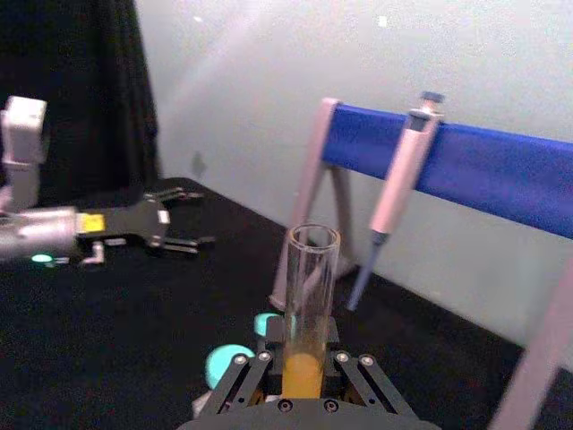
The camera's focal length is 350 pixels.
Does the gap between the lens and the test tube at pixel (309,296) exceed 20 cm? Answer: No.
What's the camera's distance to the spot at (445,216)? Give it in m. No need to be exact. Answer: 0.46 m.
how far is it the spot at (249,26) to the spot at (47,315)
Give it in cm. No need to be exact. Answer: 55 cm.
